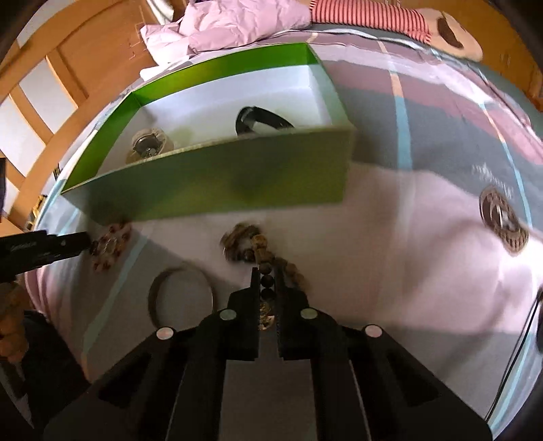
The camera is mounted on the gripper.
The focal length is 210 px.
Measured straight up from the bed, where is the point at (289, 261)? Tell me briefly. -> It's 0.0 cm up.
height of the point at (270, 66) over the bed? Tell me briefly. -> It's 4.0 cm up.
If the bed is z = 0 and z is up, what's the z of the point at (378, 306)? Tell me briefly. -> It's 0.0 cm up.
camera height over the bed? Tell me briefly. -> The camera is at 13.6 cm.
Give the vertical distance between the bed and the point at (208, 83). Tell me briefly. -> It's 3.6 cm up.
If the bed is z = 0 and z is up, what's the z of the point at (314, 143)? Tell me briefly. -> It's 6.2 cm up.
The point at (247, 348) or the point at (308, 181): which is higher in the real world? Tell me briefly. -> The point at (247, 348) is higher.
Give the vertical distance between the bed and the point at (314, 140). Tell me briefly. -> Its height is 6.4 cm.
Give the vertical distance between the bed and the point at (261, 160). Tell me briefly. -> It's 5.4 cm up.
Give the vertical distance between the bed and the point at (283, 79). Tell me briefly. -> It's 1.8 cm up.
